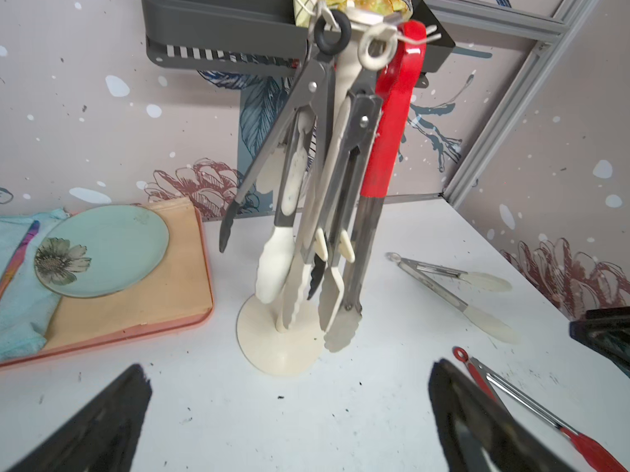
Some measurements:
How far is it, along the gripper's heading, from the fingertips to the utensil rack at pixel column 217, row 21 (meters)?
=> 0.269
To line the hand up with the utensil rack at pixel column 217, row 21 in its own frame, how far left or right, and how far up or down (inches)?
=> left 2.6 / up 4.9
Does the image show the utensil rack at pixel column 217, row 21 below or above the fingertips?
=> above
